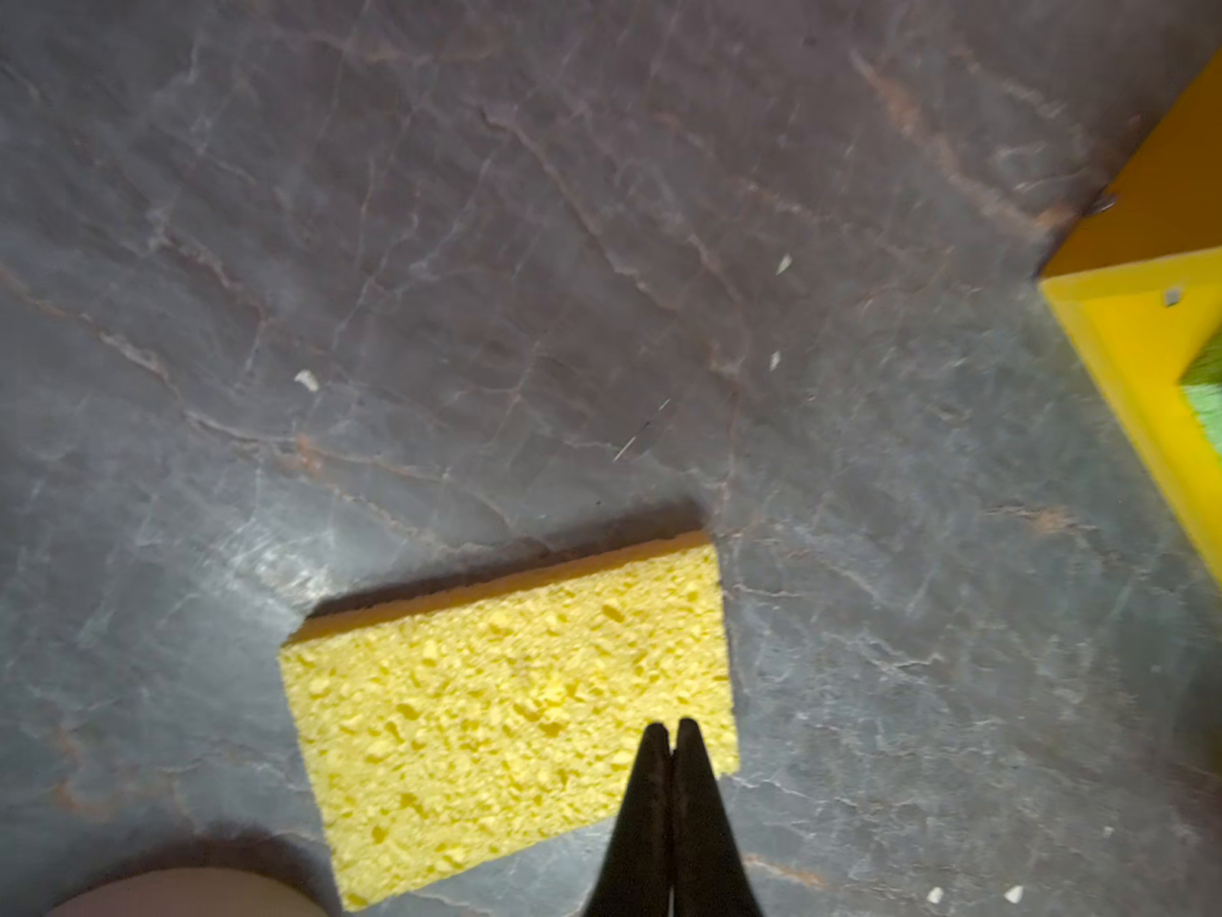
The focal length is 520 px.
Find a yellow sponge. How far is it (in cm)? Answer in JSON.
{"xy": [475, 701], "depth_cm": 14.5}
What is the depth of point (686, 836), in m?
0.068
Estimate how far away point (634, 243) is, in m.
0.156
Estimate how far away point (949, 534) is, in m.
0.204
